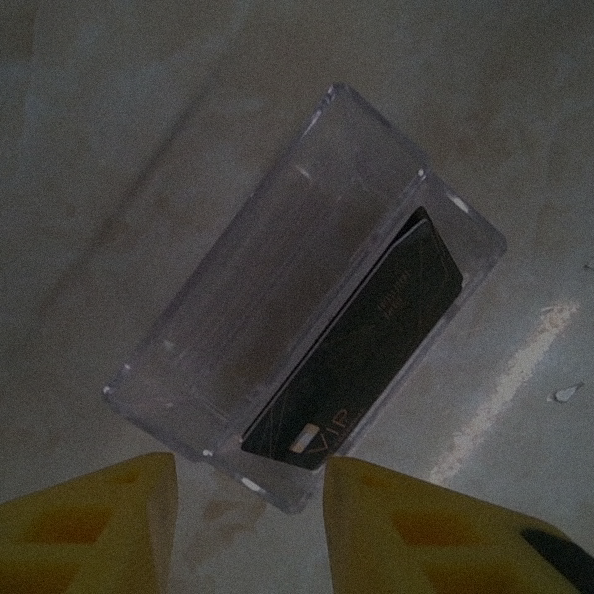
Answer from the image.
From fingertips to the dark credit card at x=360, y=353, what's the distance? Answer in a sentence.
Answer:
The Euclidean distance from the gripper fingertips to the dark credit card at x=360, y=353 is 7 centimetres.
